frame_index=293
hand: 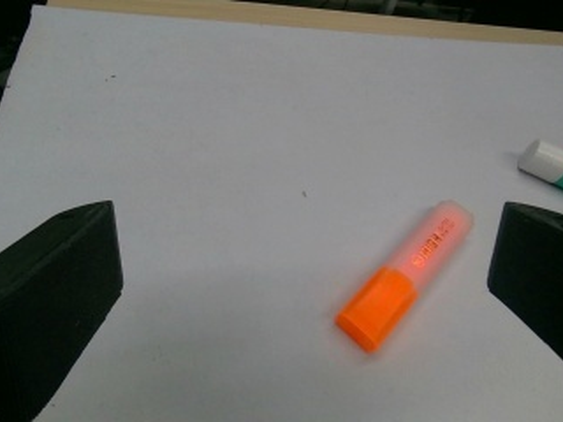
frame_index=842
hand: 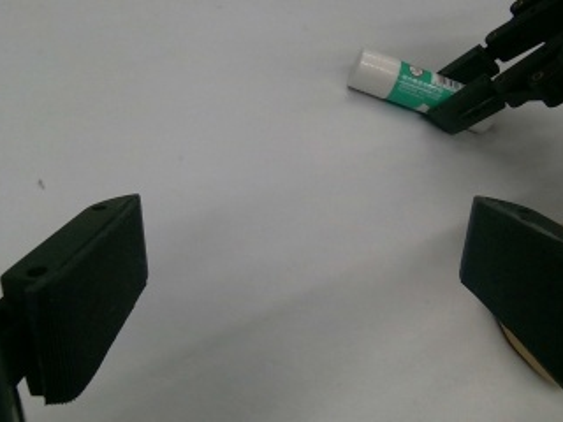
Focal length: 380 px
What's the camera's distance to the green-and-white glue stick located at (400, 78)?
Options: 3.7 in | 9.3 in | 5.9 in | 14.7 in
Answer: 9.3 in
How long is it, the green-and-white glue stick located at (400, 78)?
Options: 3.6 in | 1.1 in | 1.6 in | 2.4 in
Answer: 2.4 in
